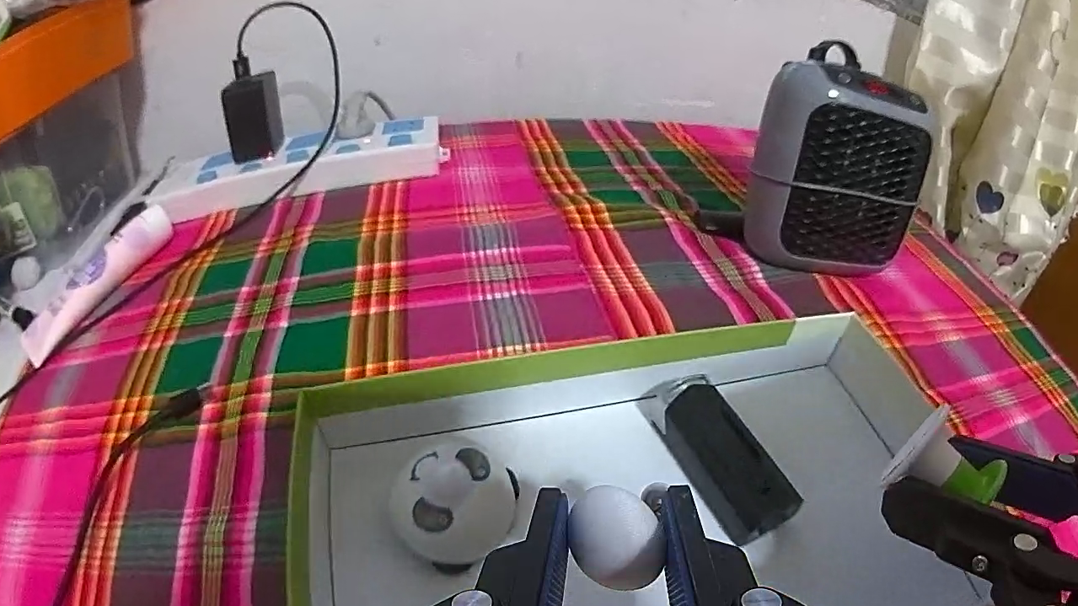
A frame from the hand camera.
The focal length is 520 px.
> How wide does the white ball near <614, 529> measure?
(a) 1.7 inches (b) 0.9 inches (c) 2.9 inches
(b) 0.9 inches
> Camera distance of the white power strip near <399, 149>?
(a) 13.1 inches (b) 3.9 inches (c) 2.2 inches (d) 7.2 inches
(a) 13.1 inches
